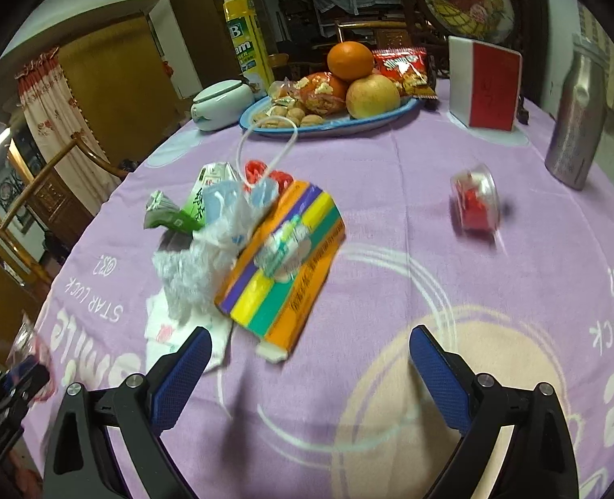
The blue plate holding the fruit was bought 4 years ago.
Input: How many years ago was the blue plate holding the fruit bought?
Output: 4 years ago
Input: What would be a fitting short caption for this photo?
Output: Robot gripper over a cluttered table
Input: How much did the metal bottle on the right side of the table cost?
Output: Can't tell from the photo
Input: So which is further, the point at (488, 365) or the point at (167, 160)?
Output: the point at (167, 160)
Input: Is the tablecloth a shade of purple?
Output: Yes, light purple
Input: Please report the distance between the lens and the striped orange carton @ (282, 263).
Output: I'd estimate 14.9 cm.
